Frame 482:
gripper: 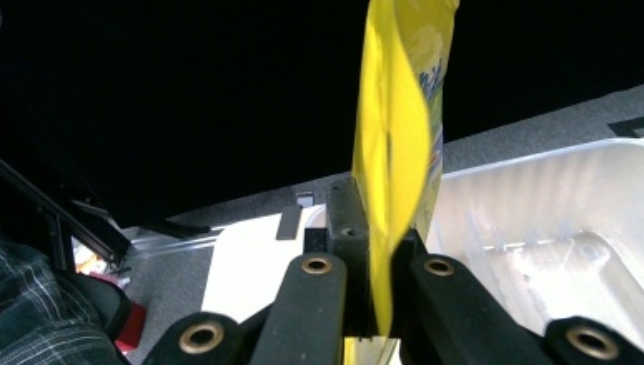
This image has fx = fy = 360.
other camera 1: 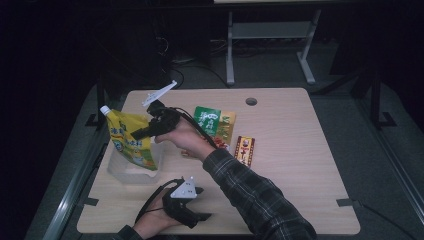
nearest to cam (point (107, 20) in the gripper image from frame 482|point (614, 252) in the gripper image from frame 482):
point (614, 252) in the gripper image from frame 482
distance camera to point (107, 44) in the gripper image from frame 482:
85.1 cm
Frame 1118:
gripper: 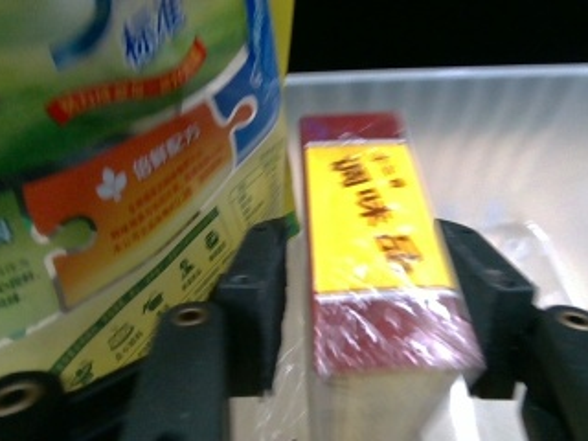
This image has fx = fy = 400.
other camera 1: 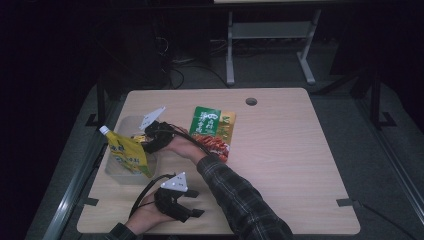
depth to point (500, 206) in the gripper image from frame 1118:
20.8 cm
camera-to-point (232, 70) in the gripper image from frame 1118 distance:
9.9 cm
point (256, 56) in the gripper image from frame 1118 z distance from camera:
10.6 cm
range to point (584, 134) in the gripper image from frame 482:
111.7 cm
